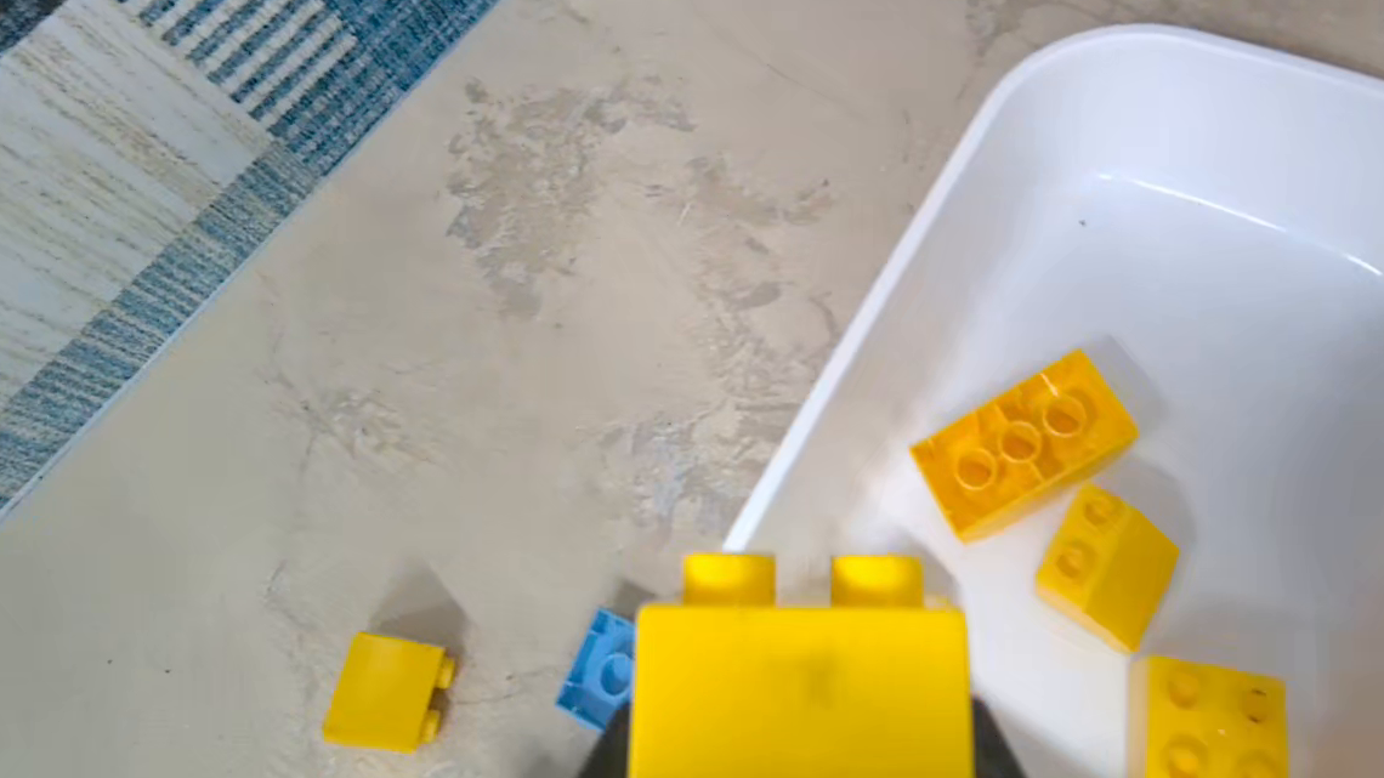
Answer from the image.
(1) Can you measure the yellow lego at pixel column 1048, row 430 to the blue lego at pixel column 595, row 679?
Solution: 16.6 cm
